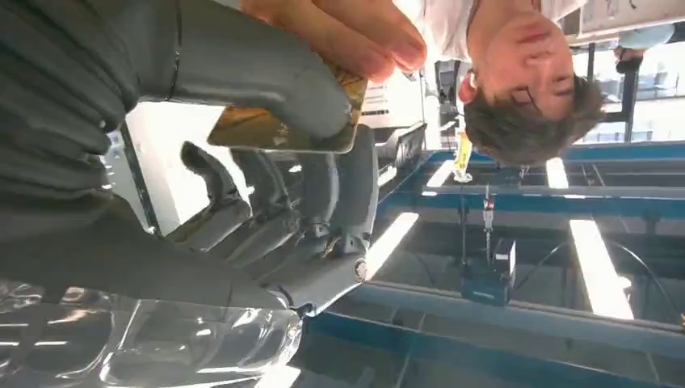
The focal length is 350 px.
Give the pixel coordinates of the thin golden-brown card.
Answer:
(278, 130)

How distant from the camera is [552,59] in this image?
0.50 metres
